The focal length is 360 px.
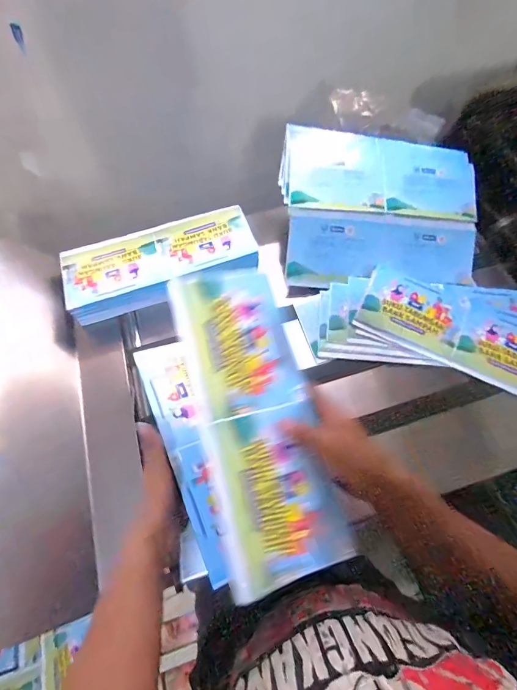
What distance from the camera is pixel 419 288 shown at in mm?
584

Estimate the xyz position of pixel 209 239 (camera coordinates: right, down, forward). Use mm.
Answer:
(-82, -175, 597)

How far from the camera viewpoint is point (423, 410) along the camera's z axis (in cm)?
59.5

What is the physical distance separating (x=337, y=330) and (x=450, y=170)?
33.6 centimetres

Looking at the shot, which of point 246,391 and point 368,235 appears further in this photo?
point 368,235

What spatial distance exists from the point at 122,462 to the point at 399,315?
0.478 m

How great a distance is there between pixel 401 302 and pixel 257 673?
0.495 m

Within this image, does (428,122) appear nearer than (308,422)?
No

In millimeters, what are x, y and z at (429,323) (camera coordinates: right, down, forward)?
(269, -33, 565)

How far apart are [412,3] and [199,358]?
68.7cm

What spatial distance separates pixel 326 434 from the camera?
374mm

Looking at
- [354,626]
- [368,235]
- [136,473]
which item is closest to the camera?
[354,626]

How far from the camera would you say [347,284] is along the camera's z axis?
23.61 inches

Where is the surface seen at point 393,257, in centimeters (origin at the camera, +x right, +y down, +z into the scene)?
(22.5, -14.5, 59.7)

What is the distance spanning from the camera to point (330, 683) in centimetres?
26.8

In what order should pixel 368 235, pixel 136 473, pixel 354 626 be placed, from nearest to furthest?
pixel 354 626
pixel 136 473
pixel 368 235

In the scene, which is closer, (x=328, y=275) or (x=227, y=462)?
(x=227, y=462)

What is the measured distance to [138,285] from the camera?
0.551 m

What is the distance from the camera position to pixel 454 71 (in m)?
0.709

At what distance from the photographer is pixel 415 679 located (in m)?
0.251

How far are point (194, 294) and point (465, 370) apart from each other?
42.0 centimetres

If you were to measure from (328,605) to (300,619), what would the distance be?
0.034 m

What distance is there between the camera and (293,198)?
571mm
